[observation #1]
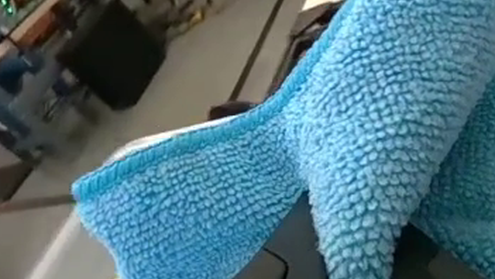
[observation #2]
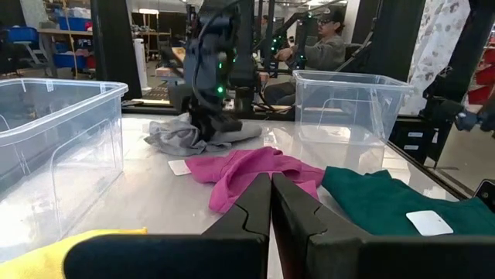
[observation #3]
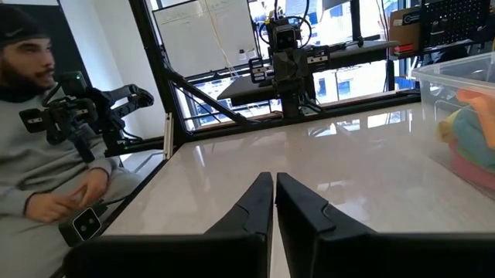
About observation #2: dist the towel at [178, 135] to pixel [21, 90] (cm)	25
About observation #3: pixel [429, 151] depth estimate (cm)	45
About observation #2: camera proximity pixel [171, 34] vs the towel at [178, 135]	towel at [178, 135]
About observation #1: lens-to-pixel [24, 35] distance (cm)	341
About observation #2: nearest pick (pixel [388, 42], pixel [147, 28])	pixel [388, 42]
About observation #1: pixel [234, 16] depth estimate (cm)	339
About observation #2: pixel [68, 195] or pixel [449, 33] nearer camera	pixel [68, 195]
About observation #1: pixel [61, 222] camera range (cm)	287
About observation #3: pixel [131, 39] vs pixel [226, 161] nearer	pixel [226, 161]
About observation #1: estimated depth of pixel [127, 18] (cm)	359
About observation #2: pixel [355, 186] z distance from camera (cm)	38
